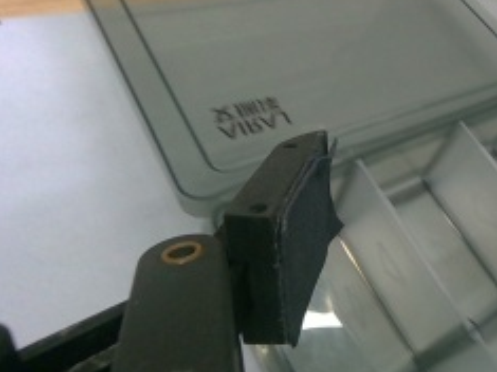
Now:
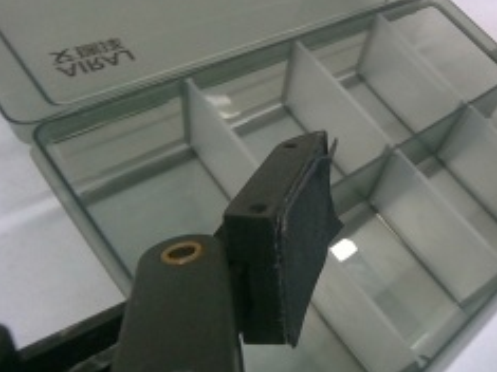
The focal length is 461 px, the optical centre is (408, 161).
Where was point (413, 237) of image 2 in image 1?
out of view
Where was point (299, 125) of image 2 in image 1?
[442, 204]
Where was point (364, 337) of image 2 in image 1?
out of view
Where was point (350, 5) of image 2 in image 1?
[482, 72]
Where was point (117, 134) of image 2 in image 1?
hidden
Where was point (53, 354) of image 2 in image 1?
on the gripper
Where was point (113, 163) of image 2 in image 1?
hidden
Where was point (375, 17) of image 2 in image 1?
out of view
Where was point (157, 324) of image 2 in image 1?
on the gripper
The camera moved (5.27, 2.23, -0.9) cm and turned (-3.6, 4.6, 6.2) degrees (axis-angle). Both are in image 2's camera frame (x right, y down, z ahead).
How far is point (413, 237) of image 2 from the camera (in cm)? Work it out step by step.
Same point in image 1: out of view, so can't triangulate
Depth by eye ≈ 19.8 cm
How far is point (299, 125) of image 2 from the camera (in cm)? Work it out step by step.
Same point in image 1: (442, 204)
Lens distortion: small
Corrected for the turn = (442, 204) rotated by (3.6, -4.6, -6.2) degrees = (408, 173)
Shift in x = 408 − 299 = 109 px
Pixels from centre = 408 − 408 = 0 px
Depth = (focal length × move right − pixels from centre × move ahead) / shift = (461 × 5.27 − 0 × (-0.9)) / 109 = (2429.47 − 0) / 109 = 2429.47 / 109 = 22.3 cm
